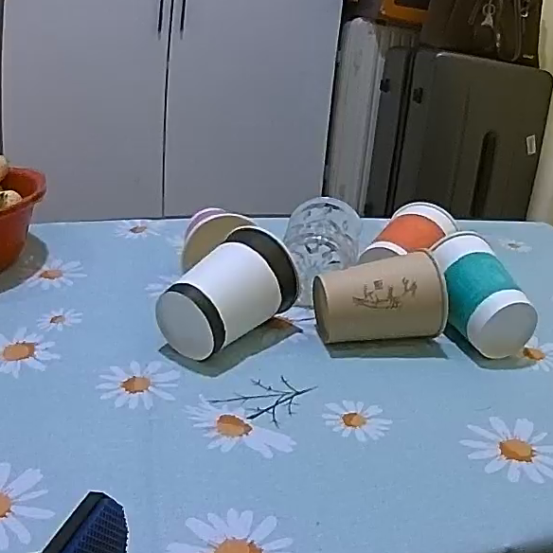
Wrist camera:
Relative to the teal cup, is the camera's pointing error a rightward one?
no
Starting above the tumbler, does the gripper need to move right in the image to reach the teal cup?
yes
